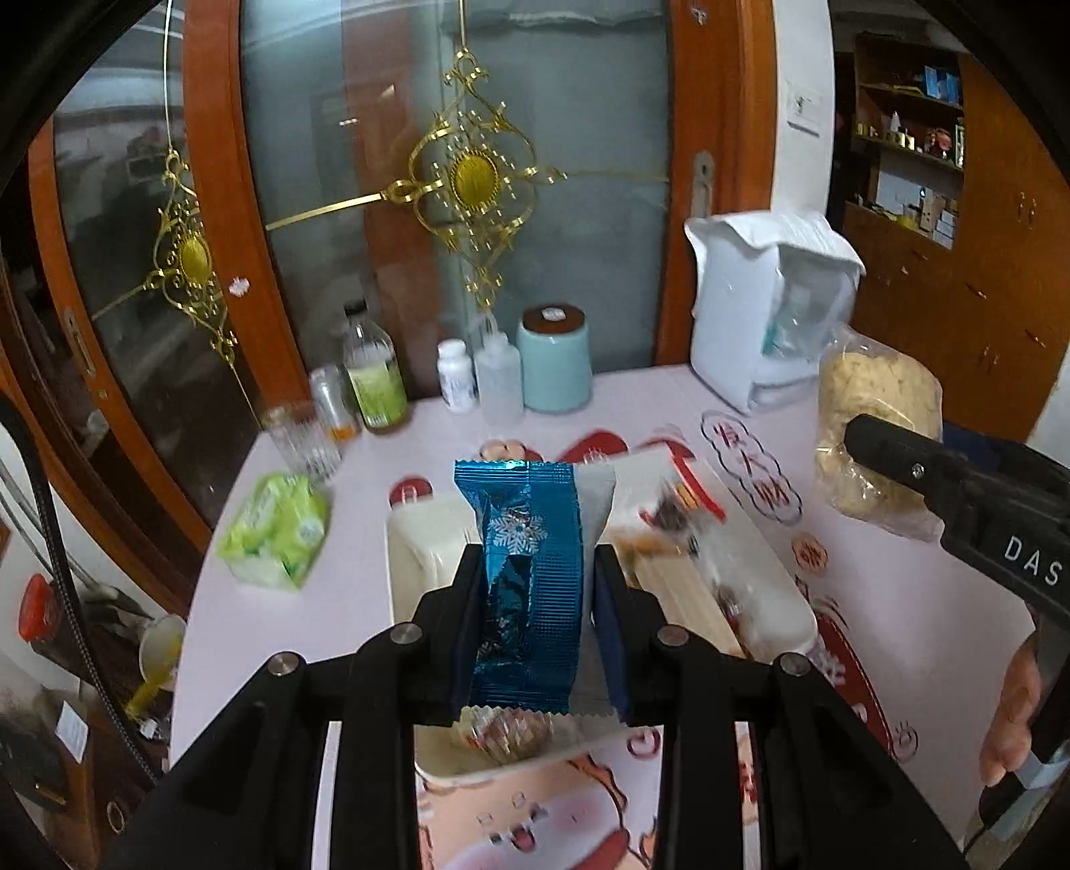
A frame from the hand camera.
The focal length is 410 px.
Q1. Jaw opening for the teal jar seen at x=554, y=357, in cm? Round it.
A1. 9 cm

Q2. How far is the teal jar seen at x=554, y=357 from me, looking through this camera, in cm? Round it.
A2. 53 cm

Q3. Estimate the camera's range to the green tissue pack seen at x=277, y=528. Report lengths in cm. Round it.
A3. 40 cm

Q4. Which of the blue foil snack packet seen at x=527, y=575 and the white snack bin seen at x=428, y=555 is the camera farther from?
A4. the white snack bin

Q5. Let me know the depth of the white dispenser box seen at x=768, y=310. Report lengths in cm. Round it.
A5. 44 cm

